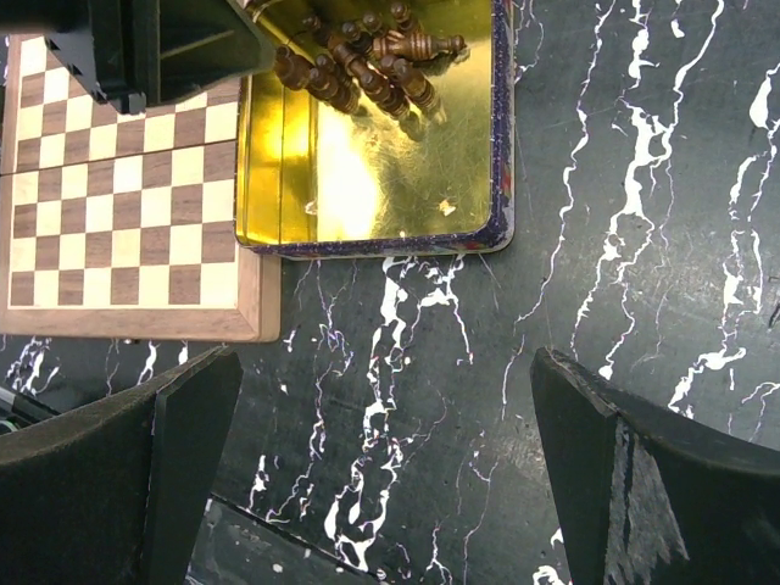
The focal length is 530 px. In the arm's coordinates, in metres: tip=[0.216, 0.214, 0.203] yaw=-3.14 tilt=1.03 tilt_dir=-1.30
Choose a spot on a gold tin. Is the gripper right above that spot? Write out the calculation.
Gold tin: at (379, 184)
Going straight down, the gripper lands at: (516, 353)
Error right in the image ≈ -0.087 m
Error up in the image ≈ 0.114 m
Image right, in the arm's axes = (cos(yaw), sin(yaw)) = (cos(-3.14), sin(-3.14)) = (-1.000, -0.002)
Image up, in the arm's axes = (-sin(yaw), cos(yaw)) = (0.002, -1.000)
Move = error right · image right + error up · image up = -0.087 · (-1.000, -0.002) + 0.114 · (0.002, -1.000) = (0.087, -0.114) m
Goal = tip + move = (0.216, 0.214) + (0.087, -0.114) = (0.303, 0.100) m
Length of the move = √(0.087² + (-0.114)²) = 0.143 m
Lined up (within 0.02 m)? 0.143 ≥ 0.02, so no
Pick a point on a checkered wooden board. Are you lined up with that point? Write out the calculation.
Checkered wooden board: at (123, 207)
Going straight down, the gripper lands at: (516, 353)
Error right in the image ≈ -0.300 m
Error up in the image ≈ 0.116 m
Image right, in the arm's axes = (cos(yaw), sin(yaw)) = (cos(-3.14), sin(-3.14)) = (-1.000, -0.002)
Image up, in the arm's axes = (-sin(yaw), cos(yaw)) = (0.002, -1.000)
Move = error right · image right + error up · image up = -0.300 · (-1.000, -0.002) + 0.116 · (0.002, -1.000) = (0.300, -0.115) m
Goal = tip + move = (0.216, 0.214) + (0.300, -0.115) = (0.516, 0.099) m
Length of the move = √(0.300² + (-0.115)²) = 0.321 m
Lined up (within 0.02 m)? 0.321 ≥ 0.02, so no
